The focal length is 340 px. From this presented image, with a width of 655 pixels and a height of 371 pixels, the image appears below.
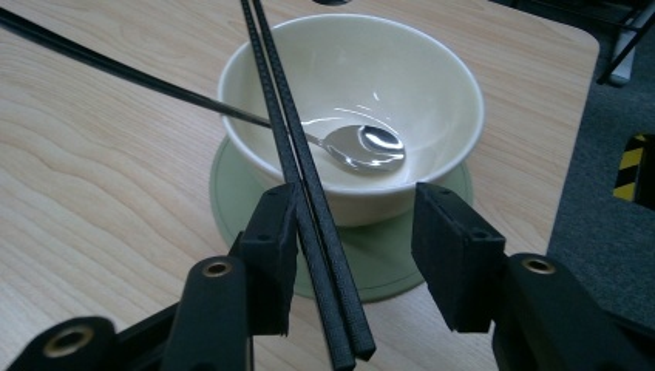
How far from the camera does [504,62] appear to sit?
289 millimetres

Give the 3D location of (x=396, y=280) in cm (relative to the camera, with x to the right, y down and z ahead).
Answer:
(3.7, 4.9, 17.5)

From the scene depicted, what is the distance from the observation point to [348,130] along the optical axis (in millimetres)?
198

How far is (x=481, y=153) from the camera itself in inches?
9.05

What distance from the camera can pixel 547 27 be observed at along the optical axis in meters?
0.324

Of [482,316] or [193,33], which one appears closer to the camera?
[482,316]

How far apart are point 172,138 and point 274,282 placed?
0.187 m

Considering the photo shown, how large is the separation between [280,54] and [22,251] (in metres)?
0.174

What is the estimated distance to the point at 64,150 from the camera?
21.6cm

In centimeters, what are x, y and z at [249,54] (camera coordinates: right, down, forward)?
(-3.9, -6.7, 17.0)

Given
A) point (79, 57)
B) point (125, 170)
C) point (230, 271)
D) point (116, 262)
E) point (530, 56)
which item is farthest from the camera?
point (530, 56)

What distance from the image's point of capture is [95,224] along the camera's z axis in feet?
0.616

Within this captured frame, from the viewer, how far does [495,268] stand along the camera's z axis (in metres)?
0.070

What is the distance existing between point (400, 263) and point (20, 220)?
21.3 cm

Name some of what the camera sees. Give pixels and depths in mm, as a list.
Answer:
- metal spoon (363,147): 194 mm
- green coaster (386,263): 180 mm
- cream bowl (356,93): 211 mm

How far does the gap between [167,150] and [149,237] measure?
6.2 cm

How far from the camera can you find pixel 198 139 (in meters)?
0.226

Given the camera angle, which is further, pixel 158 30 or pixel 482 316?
pixel 158 30
